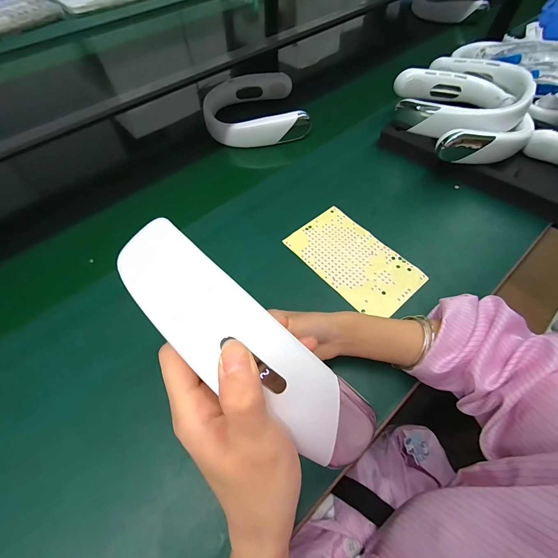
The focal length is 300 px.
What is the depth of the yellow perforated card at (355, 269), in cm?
44.2
